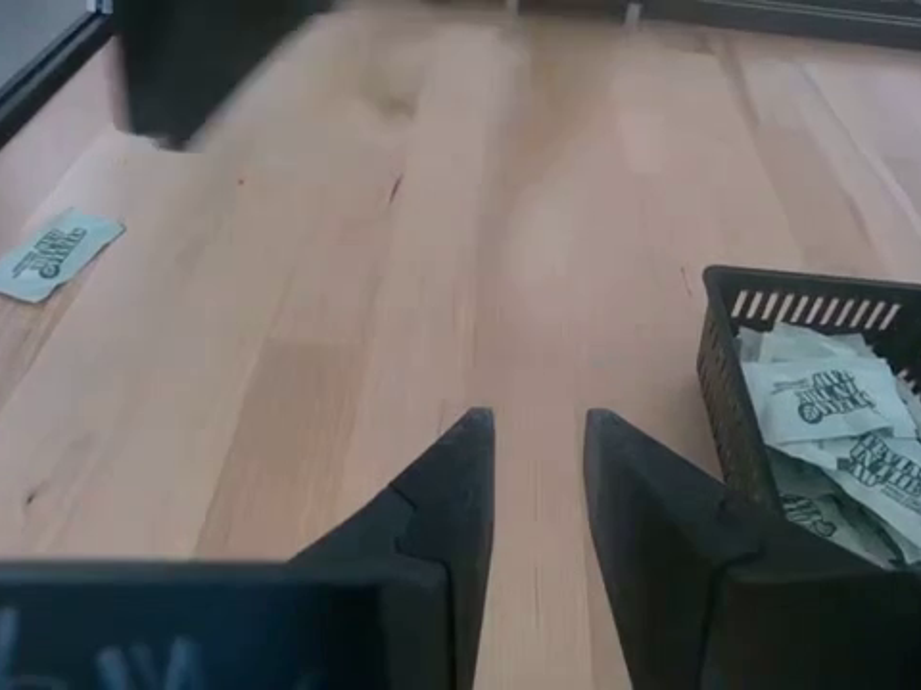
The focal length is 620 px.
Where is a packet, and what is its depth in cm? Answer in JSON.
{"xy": [50, 253], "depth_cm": 30.4}
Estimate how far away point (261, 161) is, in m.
0.37
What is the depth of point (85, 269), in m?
0.30
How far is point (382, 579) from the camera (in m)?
0.03
